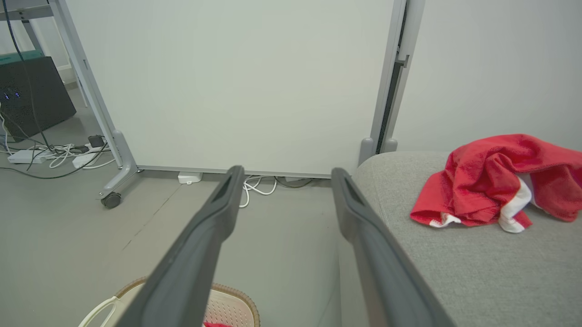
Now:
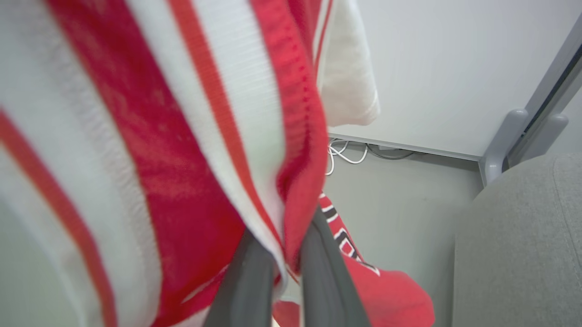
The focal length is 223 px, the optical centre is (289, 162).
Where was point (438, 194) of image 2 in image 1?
[332, 208]
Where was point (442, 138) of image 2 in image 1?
[326, 165]
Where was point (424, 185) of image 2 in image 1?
[322, 204]
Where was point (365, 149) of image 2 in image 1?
[275, 182]
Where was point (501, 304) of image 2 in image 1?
[352, 250]
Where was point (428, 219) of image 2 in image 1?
[326, 228]
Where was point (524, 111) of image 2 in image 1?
[370, 139]
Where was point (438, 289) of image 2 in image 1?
[338, 280]
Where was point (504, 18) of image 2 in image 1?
[341, 80]
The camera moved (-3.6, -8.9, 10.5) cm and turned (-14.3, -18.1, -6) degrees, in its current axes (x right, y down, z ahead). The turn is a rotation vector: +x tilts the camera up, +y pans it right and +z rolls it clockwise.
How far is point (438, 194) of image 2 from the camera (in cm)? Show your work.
In image 1: (332, 208)
Lens distortion: small
Without the rotation = (332, 208) rotated by (14.3, 18.1, 6) degrees = (408, 162)
Parallax in y = 162 - 194 = -32 px
Pixels from centre = 162 - 162 = 0 px
Depth = (focal length · move down - pixels from centre · move ahead) / parallax = (223 · (-8.9) - 0 · 10.5) / (-32) = (-1984.7 - 0) / (-32) = -1984.7 / (-32) = 62.0 cm
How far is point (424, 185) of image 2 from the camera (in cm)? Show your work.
In image 1: (322, 204)
Lens distortion: small
Without the rotation = (322, 204) rotated by (14.3, 18.1, 6) degrees = (397, 156)
Parallax in y = 156 - 185 = -29 px
Pixels from centre = 156 - 162 = -6 px
Depth = (focal length · move down - pixels from centre · move ahead) / parallax = (223 · (-8.9) - (-6) · 10.5) / (-29) = (-1984.7 - (-63)) / (-29) = -1921.7 / (-29) = 66.3 cm
